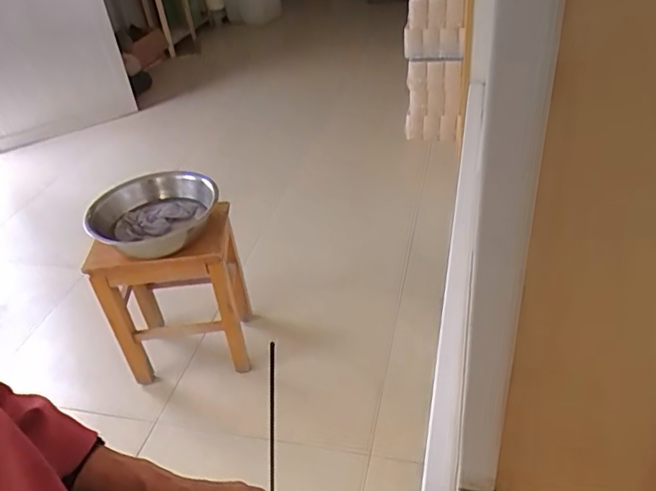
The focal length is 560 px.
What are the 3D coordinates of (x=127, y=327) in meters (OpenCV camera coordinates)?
(-0.543, 0.222, 1.508)

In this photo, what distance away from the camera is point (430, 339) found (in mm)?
1649

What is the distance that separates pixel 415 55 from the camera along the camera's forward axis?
8.730 ft

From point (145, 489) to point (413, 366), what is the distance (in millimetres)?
1286

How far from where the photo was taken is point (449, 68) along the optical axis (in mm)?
2540

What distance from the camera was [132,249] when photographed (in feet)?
4.562

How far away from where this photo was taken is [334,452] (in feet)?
4.798

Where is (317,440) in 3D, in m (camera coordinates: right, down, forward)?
(-0.028, 0.521, 1.489)

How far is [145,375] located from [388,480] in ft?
2.529

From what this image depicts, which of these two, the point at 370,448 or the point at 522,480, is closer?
the point at 522,480

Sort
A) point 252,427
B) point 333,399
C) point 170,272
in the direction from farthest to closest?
point 252,427 → point 333,399 → point 170,272

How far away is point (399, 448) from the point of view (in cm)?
141.0

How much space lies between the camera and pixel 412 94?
2.681m

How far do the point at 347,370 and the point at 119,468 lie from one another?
4.164ft

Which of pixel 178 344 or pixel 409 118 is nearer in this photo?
pixel 178 344

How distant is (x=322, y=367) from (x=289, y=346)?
132 millimetres

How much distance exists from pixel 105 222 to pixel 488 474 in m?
1.166

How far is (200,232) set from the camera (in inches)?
55.39

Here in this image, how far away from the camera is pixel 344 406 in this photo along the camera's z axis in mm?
1555

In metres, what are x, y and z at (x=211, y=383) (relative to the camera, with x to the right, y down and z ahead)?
(-0.365, 0.432, 1.739)

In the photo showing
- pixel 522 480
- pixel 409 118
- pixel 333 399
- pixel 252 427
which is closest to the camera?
pixel 522 480

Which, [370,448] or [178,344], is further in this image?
[178,344]

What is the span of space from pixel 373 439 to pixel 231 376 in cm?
48.1
